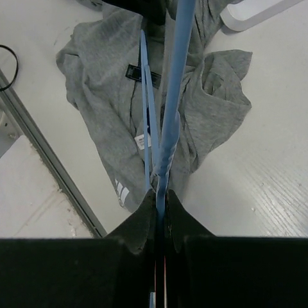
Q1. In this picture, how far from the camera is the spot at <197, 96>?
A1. about 29 cm

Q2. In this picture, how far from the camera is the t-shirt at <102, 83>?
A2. about 32 cm

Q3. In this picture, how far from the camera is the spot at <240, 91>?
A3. about 31 cm

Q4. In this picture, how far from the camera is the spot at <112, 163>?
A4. about 33 cm

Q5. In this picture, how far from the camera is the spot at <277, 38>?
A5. about 32 cm

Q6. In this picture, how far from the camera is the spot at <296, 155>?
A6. about 28 cm

